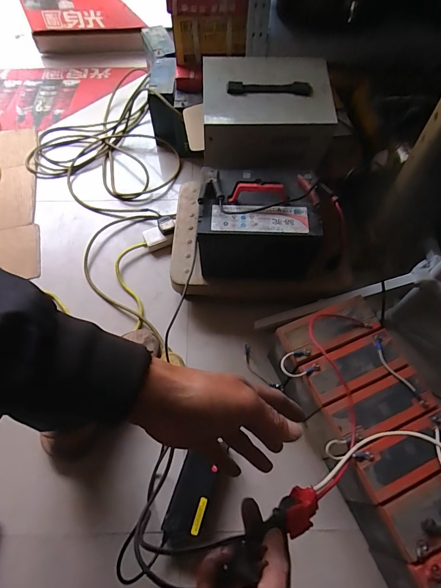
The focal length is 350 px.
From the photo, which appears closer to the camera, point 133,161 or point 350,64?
point 350,64

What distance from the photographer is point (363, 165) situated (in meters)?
0.80

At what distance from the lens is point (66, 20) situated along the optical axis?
120.5 centimetres

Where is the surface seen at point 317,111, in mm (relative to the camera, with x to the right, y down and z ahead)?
(188, -353, 686)

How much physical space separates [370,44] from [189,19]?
1.429 feet

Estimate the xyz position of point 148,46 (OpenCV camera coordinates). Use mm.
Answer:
(-222, -765, 1094)

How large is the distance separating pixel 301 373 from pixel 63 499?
0.51 m

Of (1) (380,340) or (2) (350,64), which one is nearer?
(1) (380,340)

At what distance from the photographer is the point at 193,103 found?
2.999 feet

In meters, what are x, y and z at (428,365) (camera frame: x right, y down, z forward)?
(0.449, 0.155, 0.764)

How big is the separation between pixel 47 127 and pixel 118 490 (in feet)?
3.50

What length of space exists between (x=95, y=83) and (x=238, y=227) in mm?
1006

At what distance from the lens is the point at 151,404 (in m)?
0.28

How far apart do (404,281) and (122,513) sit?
68.2cm

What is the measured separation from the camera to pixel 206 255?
70.7 cm

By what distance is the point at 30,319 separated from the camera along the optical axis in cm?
23.9

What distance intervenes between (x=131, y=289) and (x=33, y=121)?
70.7cm

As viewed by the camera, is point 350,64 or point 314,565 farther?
point 350,64

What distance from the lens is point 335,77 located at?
0.90 m

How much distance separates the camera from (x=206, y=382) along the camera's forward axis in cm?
28.5

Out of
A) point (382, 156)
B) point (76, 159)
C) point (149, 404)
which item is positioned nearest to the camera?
point (149, 404)

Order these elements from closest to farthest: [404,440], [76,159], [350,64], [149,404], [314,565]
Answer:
[149,404] < [404,440] < [314,565] < [350,64] < [76,159]

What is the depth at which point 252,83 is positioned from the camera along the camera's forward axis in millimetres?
714
